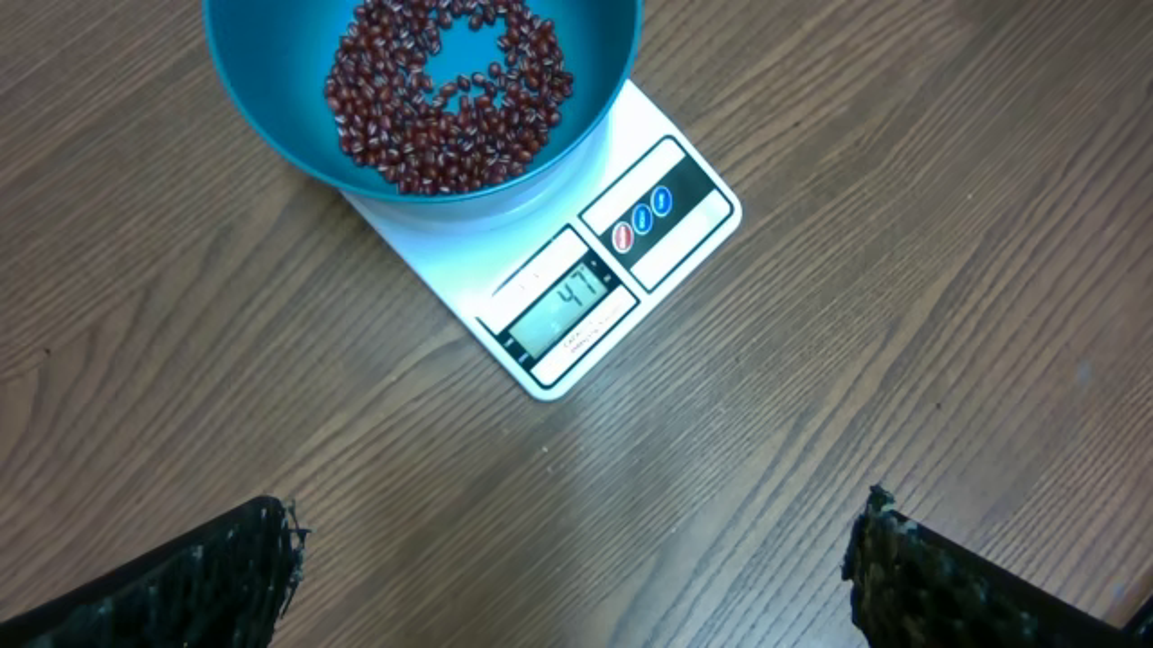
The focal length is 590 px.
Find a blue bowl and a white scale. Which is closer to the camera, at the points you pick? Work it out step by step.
Blue bowl: pixel (274, 36), depth ~ 25.1 cm
White scale: pixel (553, 258), depth ~ 29.9 cm
Comparison: 25.1 < 29.9
Closer: blue bowl
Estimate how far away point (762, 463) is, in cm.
31.6
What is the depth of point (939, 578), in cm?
7.4
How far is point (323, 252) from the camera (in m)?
0.312
